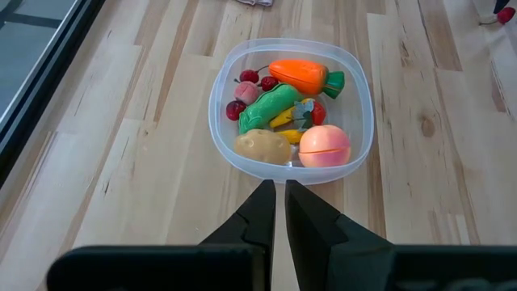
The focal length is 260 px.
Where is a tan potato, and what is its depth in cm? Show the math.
Position in the image: (262, 145)
Edge pixels: (236, 140), (291, 151)
Apparent span = √((291 - 236)² + (151 - 140)²) = 56 px
Physical span ≈ 6.1 cm
Distance = focal length · physical span / apparent span = 260 · 6.1 / 56 = 28.3 cm
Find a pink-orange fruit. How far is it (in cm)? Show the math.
Position in the image: (325, 145)
Edge pixels: (299, 145), (350, 145)
Apparent span = 350 - 299 = 51 px
Physical span ≈ 5.3 cm
Distance = focal length · physical span / apparent span = 260 · 5.3 / 51 = 27.0 cm
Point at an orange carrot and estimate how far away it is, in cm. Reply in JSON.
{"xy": [299, 75], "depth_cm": 30.5}
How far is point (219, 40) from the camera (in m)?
0.38
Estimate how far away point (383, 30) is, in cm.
40.6
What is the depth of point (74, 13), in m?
0.37
